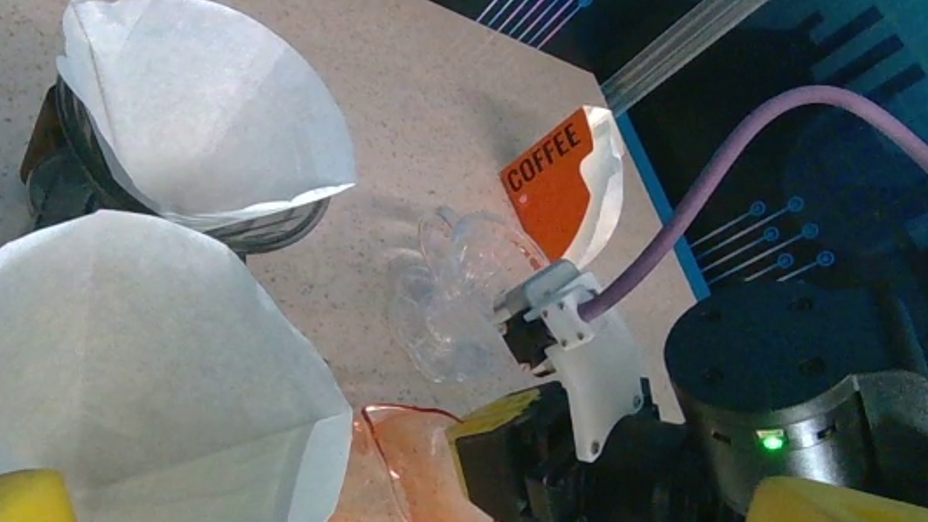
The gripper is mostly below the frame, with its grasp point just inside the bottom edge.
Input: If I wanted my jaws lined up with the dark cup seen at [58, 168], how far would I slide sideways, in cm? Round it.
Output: 15 left
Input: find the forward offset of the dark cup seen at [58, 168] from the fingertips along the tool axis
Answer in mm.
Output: 198
